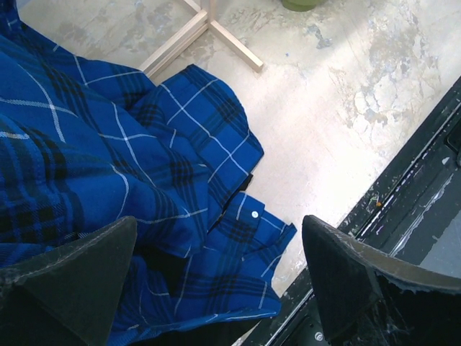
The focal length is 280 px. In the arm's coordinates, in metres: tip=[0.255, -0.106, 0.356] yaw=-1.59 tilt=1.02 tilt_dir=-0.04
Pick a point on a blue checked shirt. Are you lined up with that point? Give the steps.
Blue checked shirt: pixel (103, 145)
Where the gripper would land if lowered straight down: (219, 226)
Error right in the image: about -0.102 m
Error up in the image: about 0.068 m
Image right, in the arm's axes = (cos(yaw), sin(yaw)) = (cos(-1.59), sin(-1.59)) = (-0.019, -1.000)
Image up, in the arm's axes = (-sin(yaw), cos(yaw)) = (1.000, -0.019)
Move = error right * image right + error up * image up = -0.102 * (-0.019, -1.000) + 0.068 * (1.000, -0.019) = (0.070, 0.101) m
Target = tip + move = (0.255, -0.106) + (0.070, 0.101) = (0.325, -0.005) m
Length of the move = sqrt(0.070^2 + 0.101^2) = 0.123 m
Lined up (within 0.02 m)? 0.123 >= 0.02, so no
